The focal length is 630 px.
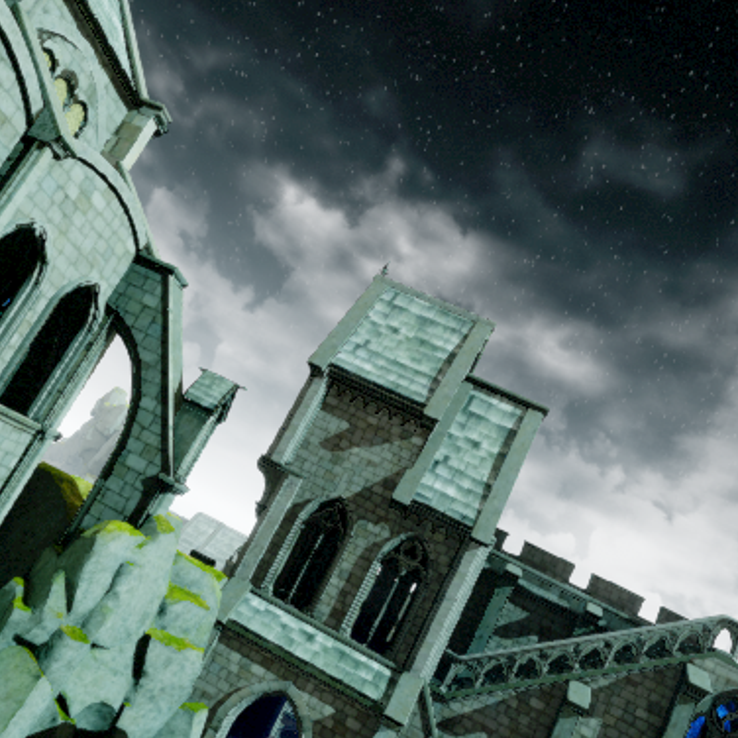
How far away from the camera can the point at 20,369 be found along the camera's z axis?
1974 centimetres

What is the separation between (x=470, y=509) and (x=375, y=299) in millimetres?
9890

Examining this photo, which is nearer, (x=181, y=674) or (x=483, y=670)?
(x=181, y=674)

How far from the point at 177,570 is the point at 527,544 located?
1633 cm

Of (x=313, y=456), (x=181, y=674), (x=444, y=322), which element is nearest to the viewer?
(x=181, y=674)

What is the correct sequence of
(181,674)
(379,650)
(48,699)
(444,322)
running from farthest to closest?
(379,650) > (444,322) > (181,674) > (48,699)

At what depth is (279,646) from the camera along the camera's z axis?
20.0 meters

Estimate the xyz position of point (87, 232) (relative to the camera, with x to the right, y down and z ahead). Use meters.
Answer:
(-8.05, -3.75, 18.31)

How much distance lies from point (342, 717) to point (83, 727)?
795cm

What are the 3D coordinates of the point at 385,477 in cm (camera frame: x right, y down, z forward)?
(60, 416, 2292)

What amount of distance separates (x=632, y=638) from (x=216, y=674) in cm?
1427

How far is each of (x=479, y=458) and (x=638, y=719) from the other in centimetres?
1030

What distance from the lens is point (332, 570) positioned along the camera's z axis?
2167cm

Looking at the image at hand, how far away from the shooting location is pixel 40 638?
14779mm

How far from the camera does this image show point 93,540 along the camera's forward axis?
1569cm

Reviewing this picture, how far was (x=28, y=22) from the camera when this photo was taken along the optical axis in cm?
1684

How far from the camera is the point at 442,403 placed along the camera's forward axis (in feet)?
76.6

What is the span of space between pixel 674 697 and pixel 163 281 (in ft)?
70.6

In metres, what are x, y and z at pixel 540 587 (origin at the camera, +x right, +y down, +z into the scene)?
(6.70, 8.65, 23.81)

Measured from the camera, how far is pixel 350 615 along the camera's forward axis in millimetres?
21081

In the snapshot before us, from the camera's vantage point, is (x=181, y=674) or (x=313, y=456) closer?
(x=181, y=674)

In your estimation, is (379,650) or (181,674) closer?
(181,674)

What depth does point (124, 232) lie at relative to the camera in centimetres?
1980
